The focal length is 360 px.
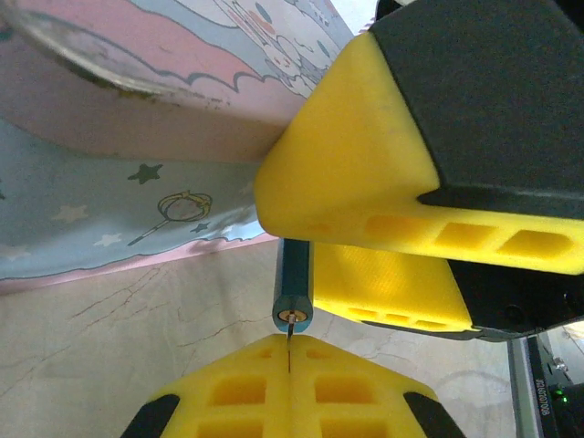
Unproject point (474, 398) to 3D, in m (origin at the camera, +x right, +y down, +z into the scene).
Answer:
(0.124, 0.117, 0.233)

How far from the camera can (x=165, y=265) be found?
0.124 meters

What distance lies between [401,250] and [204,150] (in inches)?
1.66

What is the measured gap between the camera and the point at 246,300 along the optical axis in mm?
141

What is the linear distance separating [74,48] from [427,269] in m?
0.111

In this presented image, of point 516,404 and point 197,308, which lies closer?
point 197,308

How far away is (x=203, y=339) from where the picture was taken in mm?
119

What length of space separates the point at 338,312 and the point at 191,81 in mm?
92

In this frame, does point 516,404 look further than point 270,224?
Yes

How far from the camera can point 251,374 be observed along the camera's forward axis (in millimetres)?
71

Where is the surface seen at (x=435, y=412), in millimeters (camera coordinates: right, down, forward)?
(24, 31, 58)

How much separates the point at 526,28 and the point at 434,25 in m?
0.014

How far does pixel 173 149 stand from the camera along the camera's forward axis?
2.52 inches

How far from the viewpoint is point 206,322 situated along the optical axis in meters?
0.123

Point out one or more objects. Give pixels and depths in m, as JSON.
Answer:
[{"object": "thin dark metal key", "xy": [289, 335], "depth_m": 0.090}, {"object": "pale marbled table", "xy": [110, 338], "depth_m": 0.099}, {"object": "small dark bluish-grey padlock", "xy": [294, 278], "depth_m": 0.101}]

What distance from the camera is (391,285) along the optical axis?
115 mm

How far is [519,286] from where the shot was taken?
0.114 meters

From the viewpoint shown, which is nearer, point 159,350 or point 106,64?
point 106,64
